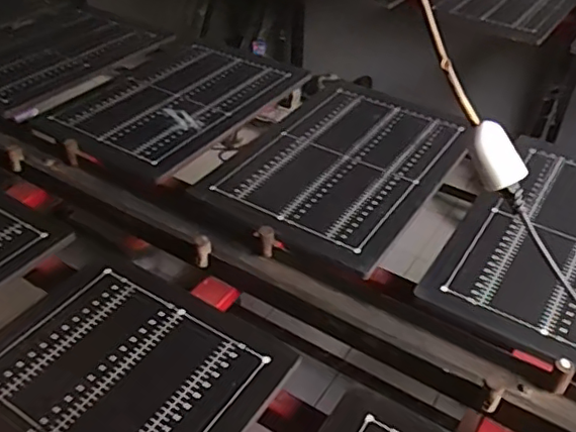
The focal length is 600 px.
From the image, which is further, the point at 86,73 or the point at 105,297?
the point at 86,73

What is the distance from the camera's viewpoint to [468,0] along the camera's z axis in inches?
84.44

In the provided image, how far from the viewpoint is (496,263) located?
106.0cm

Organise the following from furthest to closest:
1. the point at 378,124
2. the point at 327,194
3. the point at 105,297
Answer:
the point at 378,124 → the point at 327,194 → the point at 105,297

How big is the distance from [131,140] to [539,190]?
0.93m

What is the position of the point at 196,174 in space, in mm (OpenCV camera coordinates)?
(-206, -95, 1350)

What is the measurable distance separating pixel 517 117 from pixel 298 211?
186.8 centimetres

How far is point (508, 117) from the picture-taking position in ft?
8.84

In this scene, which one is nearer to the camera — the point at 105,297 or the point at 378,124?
the point at 105,297

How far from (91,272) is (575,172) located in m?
1.03

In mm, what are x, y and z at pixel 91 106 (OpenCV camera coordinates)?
(-504, -281, 1532)

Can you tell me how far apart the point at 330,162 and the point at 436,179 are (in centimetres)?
22.7

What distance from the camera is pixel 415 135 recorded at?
141.7 cm

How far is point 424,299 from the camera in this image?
989 millimetres

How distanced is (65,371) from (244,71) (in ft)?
3.48

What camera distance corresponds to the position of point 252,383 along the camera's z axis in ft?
2.79

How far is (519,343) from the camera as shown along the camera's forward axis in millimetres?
924

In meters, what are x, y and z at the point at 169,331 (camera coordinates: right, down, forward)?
(-0.184, 0.179, 0.928)

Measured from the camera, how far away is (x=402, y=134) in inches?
55.88

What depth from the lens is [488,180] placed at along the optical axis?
23.74 inches

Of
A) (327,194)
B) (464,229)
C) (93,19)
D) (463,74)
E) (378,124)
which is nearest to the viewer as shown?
(464,229)

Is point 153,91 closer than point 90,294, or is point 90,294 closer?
point 90,294

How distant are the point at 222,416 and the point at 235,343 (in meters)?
0.12
